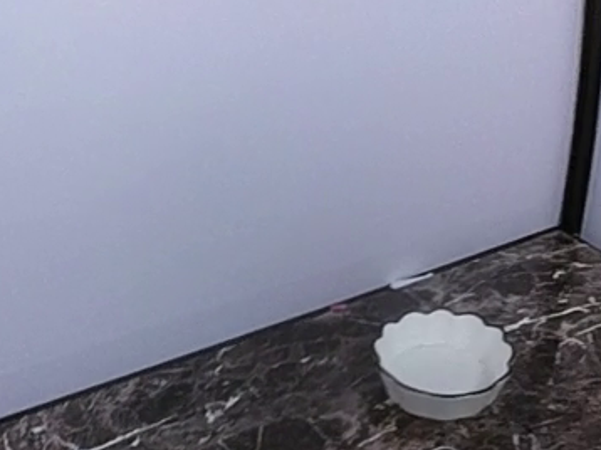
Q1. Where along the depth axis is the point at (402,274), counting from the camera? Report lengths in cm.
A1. 77.3

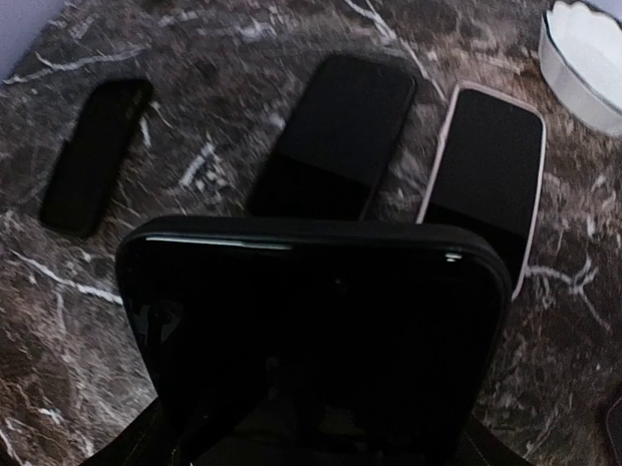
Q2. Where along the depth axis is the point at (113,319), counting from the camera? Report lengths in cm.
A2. 21.2

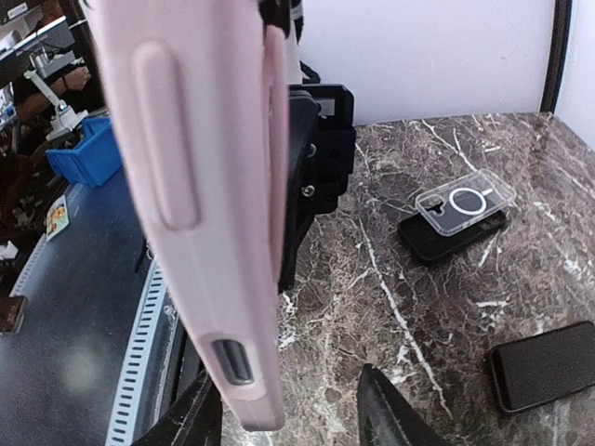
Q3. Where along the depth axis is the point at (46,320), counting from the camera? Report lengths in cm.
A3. 40.8

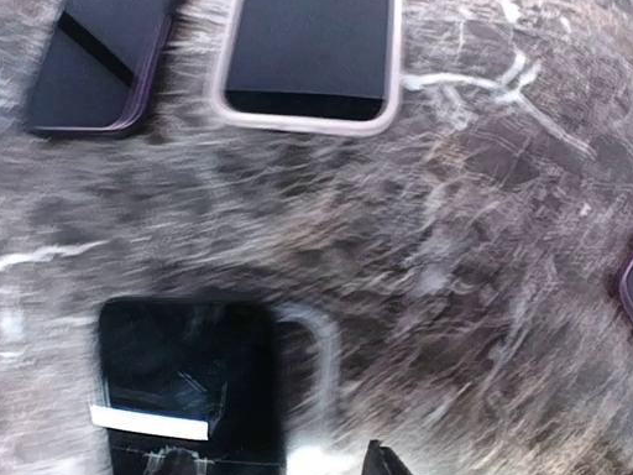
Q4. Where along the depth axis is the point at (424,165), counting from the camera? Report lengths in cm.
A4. 16.6

